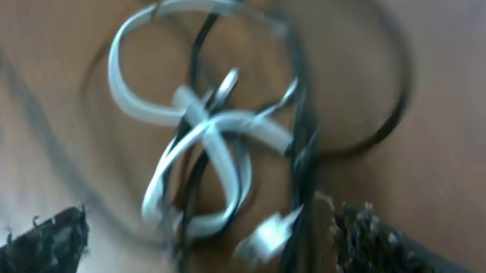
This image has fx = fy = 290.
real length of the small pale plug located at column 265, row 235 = 2.1 inches
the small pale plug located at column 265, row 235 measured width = 0.8 inches
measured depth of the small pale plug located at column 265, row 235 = 7.3 inches
